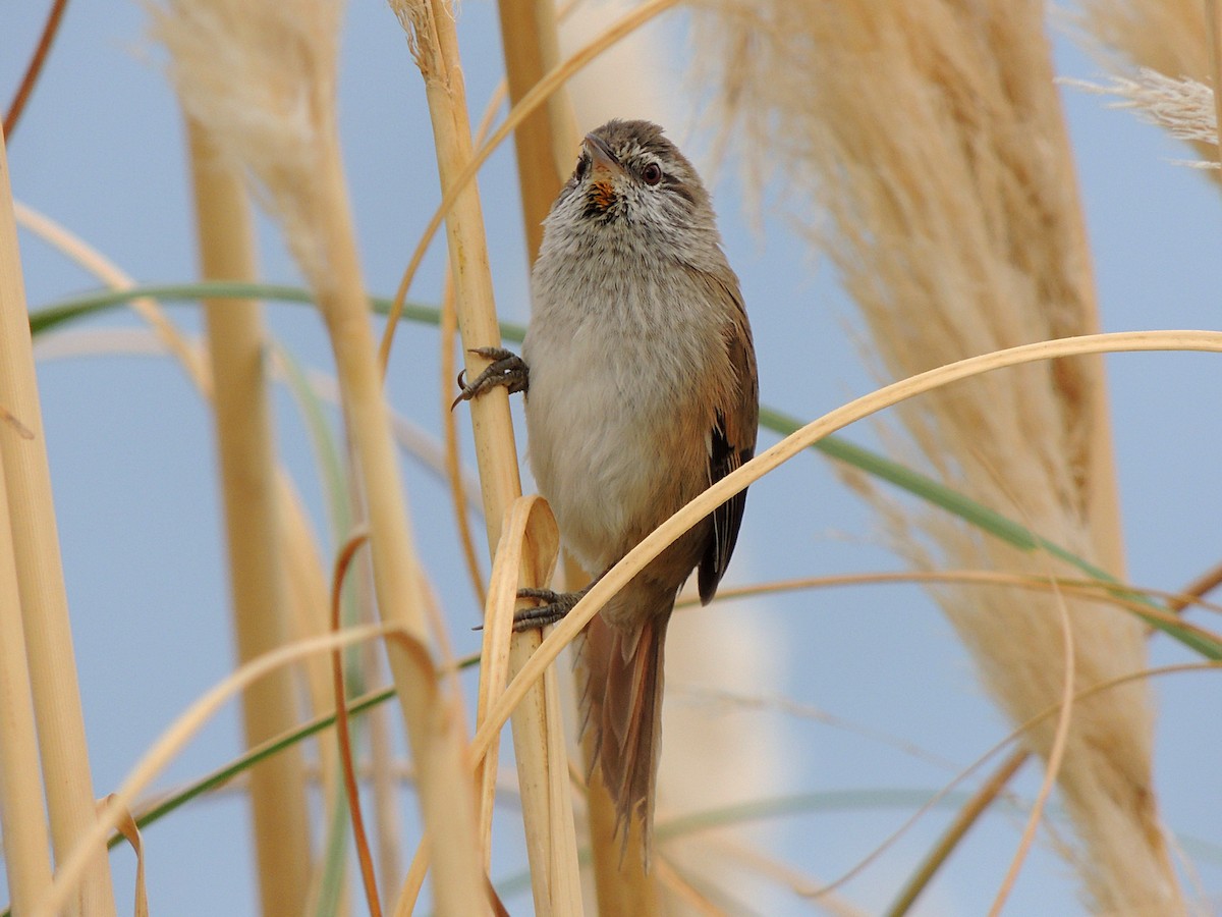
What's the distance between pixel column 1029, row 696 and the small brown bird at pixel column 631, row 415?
9.0 cm
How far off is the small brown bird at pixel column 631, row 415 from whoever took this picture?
34.9 cm
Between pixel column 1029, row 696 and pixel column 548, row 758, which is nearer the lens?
Pixel column 548, row 758
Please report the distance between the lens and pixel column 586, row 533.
36.3 cm
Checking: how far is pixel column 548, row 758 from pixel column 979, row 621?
9.7 cm
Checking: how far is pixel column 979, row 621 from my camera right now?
31.1 cm
